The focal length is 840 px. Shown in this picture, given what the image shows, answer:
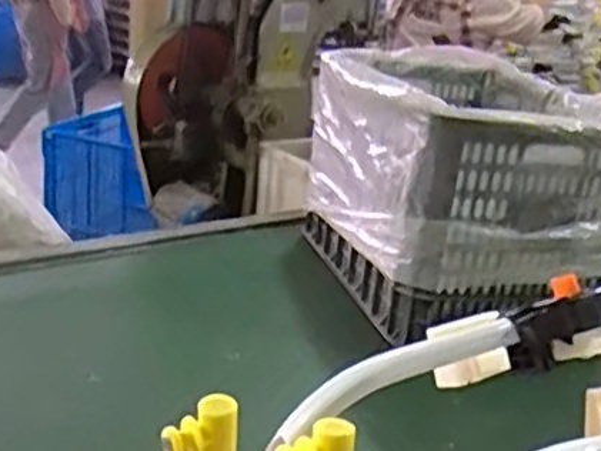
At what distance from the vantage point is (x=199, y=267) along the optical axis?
1578 millimetres

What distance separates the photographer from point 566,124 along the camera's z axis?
4.203 ft

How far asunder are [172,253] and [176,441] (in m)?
1.22

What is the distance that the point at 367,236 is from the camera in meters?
1.47

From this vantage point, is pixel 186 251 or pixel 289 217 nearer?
pixel 186 251

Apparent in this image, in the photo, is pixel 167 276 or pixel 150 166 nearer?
pixel 167 276

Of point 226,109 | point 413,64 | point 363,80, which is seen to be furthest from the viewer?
point 226,109

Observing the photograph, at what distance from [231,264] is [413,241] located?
1.369 feet

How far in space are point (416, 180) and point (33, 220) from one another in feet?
4.44

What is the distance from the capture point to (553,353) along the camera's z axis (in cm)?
48.9

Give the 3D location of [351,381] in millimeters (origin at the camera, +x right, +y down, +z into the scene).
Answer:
(27, 81, 434)

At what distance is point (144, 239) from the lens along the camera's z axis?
1653mm

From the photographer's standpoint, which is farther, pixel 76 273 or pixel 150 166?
pixel 150 166

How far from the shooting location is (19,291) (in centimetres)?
144.2

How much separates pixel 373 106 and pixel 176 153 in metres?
1.17

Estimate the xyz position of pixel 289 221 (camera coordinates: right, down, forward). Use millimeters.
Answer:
(-25, -8, 1863)

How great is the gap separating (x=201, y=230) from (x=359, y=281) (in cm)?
39.5

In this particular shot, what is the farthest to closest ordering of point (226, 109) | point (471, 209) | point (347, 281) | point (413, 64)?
point (226, 109) > point (413, 64) > point (347, 281) > point (471, 209)

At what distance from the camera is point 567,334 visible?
484mm

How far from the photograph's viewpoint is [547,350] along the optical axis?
0.49 m

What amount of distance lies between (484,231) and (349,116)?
38.2cm

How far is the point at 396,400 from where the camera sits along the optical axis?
112.6 cm

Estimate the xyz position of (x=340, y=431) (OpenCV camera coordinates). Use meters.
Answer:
(0.018, 0.094, 0.383)
